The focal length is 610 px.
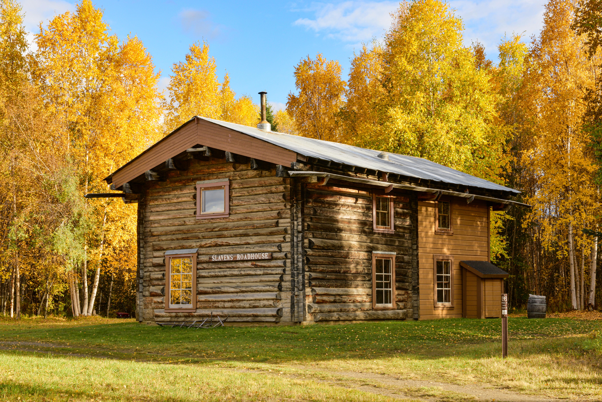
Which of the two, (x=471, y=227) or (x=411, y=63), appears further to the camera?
(x=411, y=63)

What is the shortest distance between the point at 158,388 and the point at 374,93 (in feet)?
106

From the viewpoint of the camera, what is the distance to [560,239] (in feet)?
109

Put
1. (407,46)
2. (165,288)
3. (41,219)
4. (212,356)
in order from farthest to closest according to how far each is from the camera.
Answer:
(407,46)
(41,219)
(165,288)
(212,356)

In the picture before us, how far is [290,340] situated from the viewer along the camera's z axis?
16.8 metres

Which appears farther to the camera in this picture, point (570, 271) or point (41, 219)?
point (570, 271)

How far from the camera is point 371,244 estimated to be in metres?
22.3

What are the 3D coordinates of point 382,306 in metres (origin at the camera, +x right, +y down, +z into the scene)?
(3.00, 3.86, 22.42)

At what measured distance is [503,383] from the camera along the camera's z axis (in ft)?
34.2

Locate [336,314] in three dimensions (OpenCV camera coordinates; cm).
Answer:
(120, 385, 2069)

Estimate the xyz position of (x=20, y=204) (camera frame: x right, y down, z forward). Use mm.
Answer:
(-14428, 179, 31375)

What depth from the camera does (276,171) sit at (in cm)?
1967

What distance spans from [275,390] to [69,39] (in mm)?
27671

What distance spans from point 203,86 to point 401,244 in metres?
22.5

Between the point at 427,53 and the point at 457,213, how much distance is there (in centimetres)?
1301

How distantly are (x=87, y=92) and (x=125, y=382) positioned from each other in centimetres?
2554

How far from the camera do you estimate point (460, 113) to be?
3406cm

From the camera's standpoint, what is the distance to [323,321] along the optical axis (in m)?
20.2

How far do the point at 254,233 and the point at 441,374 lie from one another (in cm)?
1074

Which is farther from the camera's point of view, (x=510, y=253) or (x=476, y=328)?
(x=510, y=253)

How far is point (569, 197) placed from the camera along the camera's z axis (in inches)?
1219

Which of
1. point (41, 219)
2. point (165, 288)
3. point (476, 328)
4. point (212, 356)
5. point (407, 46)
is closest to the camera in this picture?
point (212, 356)

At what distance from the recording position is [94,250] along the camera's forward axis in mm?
30578
